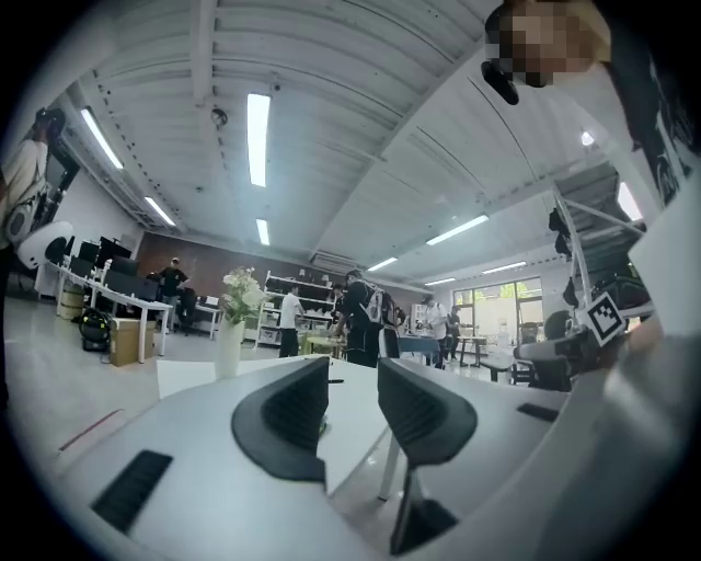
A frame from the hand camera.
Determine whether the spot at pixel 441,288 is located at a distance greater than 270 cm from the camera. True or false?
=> True.
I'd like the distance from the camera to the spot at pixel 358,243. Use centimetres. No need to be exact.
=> 411 cm.
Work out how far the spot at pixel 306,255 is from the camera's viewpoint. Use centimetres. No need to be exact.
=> 490 cm.
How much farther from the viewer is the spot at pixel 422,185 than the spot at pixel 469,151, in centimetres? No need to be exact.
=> 70 cm.
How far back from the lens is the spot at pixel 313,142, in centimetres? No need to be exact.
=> 161 cm.
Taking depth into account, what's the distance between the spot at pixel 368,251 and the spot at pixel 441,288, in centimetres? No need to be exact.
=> 282 cm.
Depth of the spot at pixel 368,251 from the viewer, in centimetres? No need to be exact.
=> 450 cm.
